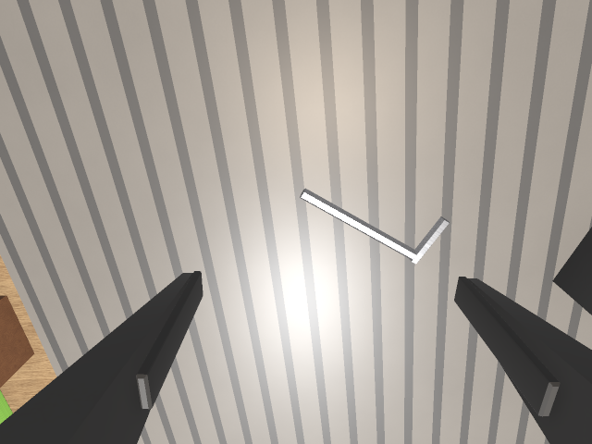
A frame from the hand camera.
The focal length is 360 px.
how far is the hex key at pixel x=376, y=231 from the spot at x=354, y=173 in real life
approximately 37 mm
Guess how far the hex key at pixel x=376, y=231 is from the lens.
approximately 213 mm
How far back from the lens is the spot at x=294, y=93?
approximately 192 mm
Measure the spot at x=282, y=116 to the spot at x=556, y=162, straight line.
approximately 152 mm
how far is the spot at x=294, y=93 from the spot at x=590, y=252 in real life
approximately 189 mm
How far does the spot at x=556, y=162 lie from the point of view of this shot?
approximately 199 mm
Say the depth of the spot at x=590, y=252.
approximately 207 mm
